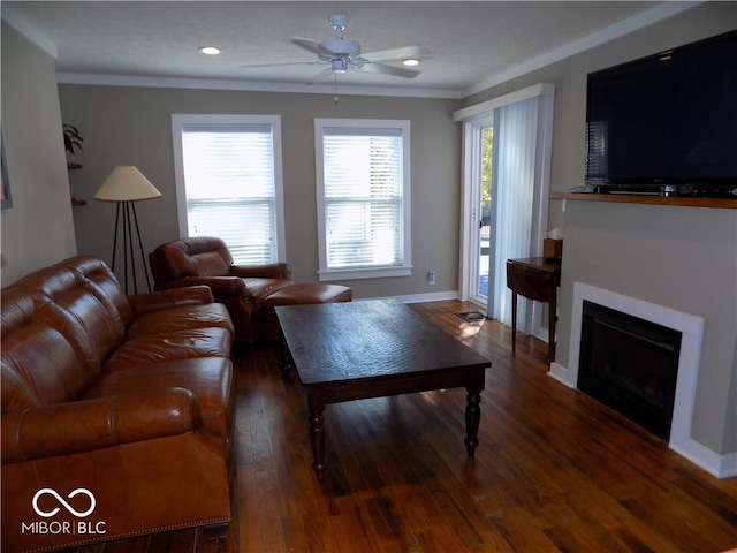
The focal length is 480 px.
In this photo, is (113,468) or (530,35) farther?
(530,35)

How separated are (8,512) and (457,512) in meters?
1.66

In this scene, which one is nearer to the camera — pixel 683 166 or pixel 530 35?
pixel 683 166

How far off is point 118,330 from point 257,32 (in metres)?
2.12

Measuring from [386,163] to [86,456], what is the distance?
170 inches

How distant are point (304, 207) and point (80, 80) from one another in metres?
2.33

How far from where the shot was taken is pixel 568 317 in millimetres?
3293

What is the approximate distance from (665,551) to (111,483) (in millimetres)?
2043

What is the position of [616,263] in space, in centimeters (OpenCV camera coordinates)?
(148, -8, 284)

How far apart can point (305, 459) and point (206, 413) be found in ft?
2.25

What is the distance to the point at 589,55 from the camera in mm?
3492

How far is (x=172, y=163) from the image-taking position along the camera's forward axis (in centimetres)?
467

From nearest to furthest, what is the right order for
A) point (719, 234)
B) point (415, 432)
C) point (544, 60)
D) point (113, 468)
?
point (113, 468) → point (719, 234) → point (415, 432) → point (544, 60)

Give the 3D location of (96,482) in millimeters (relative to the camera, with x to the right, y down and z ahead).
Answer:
(-951, 717, 1666)

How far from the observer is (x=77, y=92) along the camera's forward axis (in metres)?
4.36

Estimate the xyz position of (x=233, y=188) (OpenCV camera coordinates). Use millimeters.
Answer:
(-1391, -905, 4906)

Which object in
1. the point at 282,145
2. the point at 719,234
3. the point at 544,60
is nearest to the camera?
the point at 719,234

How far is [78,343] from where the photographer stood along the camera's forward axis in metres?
2.30

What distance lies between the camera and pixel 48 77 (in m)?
3.35

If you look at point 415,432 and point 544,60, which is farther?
point 544,60

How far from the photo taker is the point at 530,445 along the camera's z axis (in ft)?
8.27

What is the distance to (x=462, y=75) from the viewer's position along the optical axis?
461 centimetres

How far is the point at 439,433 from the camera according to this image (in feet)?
8.69
